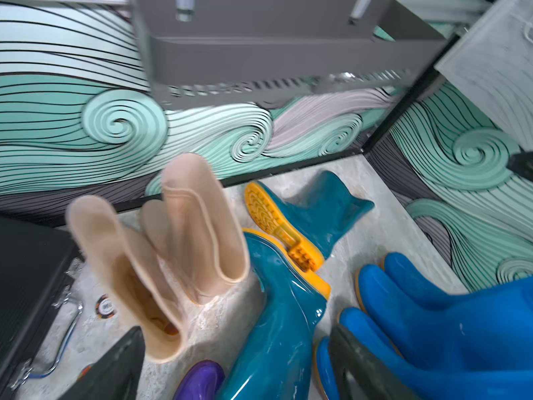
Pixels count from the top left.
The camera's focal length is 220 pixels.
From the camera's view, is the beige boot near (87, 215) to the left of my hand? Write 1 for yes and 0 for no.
1
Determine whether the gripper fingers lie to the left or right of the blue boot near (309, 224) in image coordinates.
left
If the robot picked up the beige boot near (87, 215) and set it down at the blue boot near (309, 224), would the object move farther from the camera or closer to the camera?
farther
